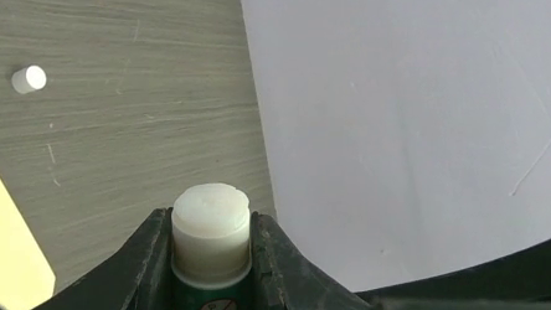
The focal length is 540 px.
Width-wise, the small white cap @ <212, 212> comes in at 0.017 meters.
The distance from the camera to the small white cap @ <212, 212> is 0.117 meters.
